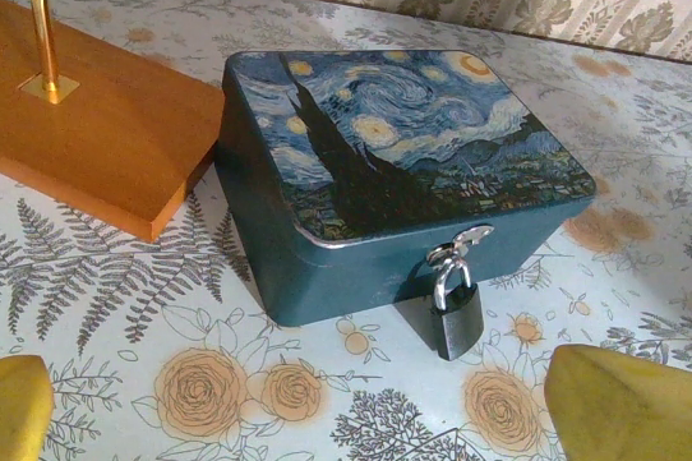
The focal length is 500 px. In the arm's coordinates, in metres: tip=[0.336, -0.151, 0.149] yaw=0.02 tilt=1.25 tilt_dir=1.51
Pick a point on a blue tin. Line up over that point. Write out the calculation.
Blue tin: pixel (358, 157)
Spot straight below the gripper: below the picture
Offset right in the picture ~ 0.045 m
Offset up in the picture ~ 0.133 m
Picture right, in the arm's axes = (cos(yaw), sin(yaw)) = (cos(0.02), sin(0.02)) = (1.000, 0.020)
Picture up, in the arm's axes = (-sin(yaw), cos(yaw)) = (-0.020, 1.000)
Move = offset right * picture right + offset up * picture up = 0.045 * (1.000, 0.020) + 0.133 * (-0.020, 1.000) = (0.042, 0.134) m
Goal = tip + move = (0.336, -0.151) + (0.042, 0.134) = (0.378, -0.017) m
Distance to move = sqrt(0.042**2 + 0.134**2) = 0.140 m
Lined up already (within 0.02 m)? 0.140 >= 0.02, so no
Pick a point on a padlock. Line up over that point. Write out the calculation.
Padlock: pixel (457, 321)
Spot straight below the gripper: below the picture
Offset right in the picture ~ 0.109 m
Offset up in the picture ~ 0.087 m
Picture right, in the arm's axes = (cos(yaw), sin(yaw)) = (cos(0.02), sin(0.02)) = (1.000, 0.020)
Picture up, in the arm's axes = (-sin(yaw), cos(yaw)) = (-0.020, 1.000)
Move = offset right * picture right + offset up * picture up = 0.109 * (1.000, 0.020) + 0.087 * (-0.020, 1.000) = (0.107, 0.089) m
Goal = tip + move = (0.336, -0.151) + (0.107, 0.089) = (0.443, -0.062) m
Distance to move = sqrt(0.107**2 + 0.089**2) = 0.139 m
Lined up already (within 0.02 m)? 0.139 >= 0.02, so no
